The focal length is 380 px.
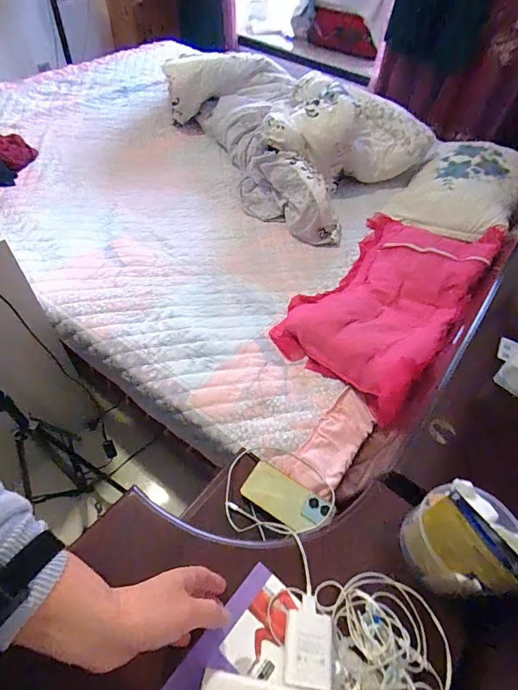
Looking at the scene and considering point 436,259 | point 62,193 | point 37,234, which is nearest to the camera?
point 436,259

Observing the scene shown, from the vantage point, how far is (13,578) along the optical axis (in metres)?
0.265

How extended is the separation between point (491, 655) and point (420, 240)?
105.1 centimetres

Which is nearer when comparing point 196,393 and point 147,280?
point 196,393

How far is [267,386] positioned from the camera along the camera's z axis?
0.890 meters

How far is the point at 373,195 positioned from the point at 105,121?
127.9 cm

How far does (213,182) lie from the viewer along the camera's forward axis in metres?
1.511

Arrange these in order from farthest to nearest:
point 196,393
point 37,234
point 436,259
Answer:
point 37,234
point 436,259
point 196,393

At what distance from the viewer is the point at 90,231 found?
4.092ft

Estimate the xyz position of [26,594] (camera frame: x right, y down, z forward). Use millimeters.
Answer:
(-159, 171, 262)

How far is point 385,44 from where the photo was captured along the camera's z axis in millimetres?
2146

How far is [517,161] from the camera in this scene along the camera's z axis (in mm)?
1364

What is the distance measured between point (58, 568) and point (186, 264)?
0.995 meters

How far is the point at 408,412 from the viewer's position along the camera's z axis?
2.512 feet

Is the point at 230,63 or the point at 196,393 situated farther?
the point at 230,63

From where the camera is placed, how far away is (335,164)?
54.26 inches

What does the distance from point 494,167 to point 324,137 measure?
60.3 cm

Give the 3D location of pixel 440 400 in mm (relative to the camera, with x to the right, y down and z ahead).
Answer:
(350, 107, 740)

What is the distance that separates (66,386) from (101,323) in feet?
1.065

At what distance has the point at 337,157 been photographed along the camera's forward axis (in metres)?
1.362

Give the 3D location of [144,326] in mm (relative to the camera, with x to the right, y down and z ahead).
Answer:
(-298, -49, 1003)

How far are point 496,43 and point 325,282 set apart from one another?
1.582 m

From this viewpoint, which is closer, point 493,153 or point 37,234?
point 37,234
